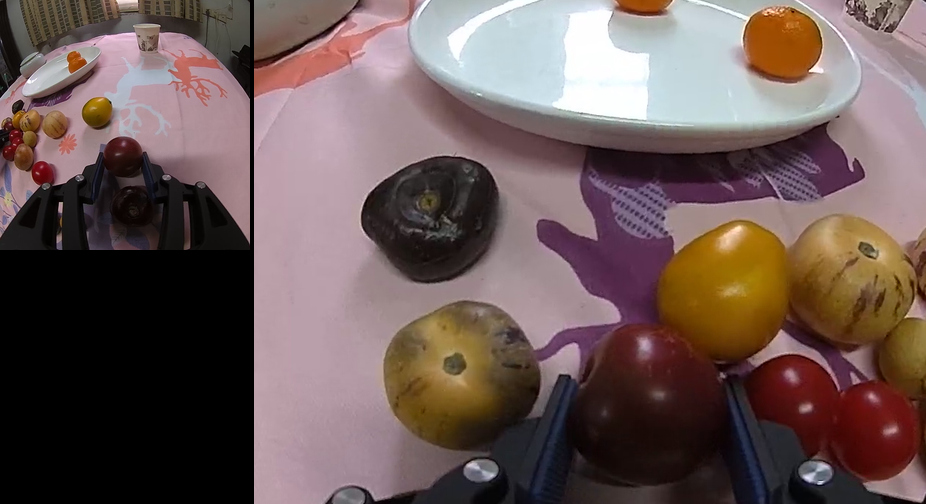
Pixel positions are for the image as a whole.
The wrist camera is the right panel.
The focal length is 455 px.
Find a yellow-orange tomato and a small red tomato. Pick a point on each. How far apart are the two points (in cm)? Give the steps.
Yellow-orange tomato: at (724, 290), depth ≈ 11.7 cm
Small red tomato: at (791, 401), depth ≈ 10.9 cm
Difference in the image plane ≈ 3.3 cm
Depth difference = 11.7 - 10.9 = 0.8 cm
Distance = √(difference in the image plane² + depth difference²) = √(3.3² + 0.8²) = 3.4 cm
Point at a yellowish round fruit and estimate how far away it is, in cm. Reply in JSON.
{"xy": [460, 386], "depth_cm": 9.9}
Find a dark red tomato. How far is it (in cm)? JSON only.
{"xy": [647, 404], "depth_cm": 9.5}
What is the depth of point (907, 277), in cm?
12.9
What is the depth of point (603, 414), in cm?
9.6
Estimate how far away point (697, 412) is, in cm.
9.8
